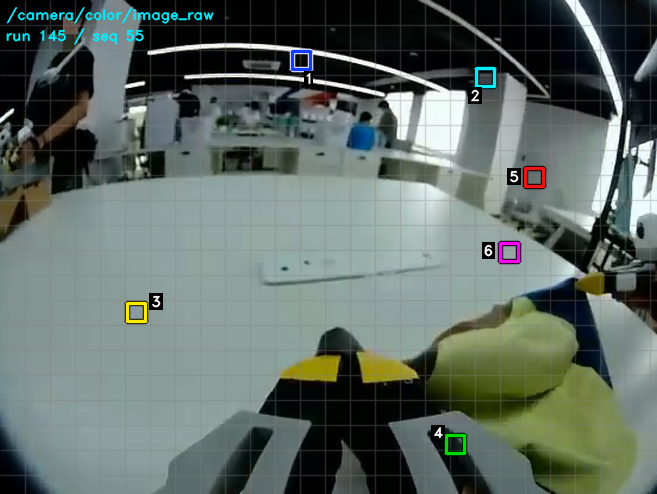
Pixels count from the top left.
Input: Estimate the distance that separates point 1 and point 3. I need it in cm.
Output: 639.8 cm.
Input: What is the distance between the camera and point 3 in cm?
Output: 20.3 cm.
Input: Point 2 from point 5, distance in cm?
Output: 204.4 cm.
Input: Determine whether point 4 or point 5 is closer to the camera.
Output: Point 4.
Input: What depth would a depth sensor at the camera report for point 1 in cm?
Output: 475.1 cm.
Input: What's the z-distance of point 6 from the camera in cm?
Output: 45.7 cm.
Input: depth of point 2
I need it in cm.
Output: 301.8 cm.
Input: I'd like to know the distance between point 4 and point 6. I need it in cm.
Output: 55.5 cm.
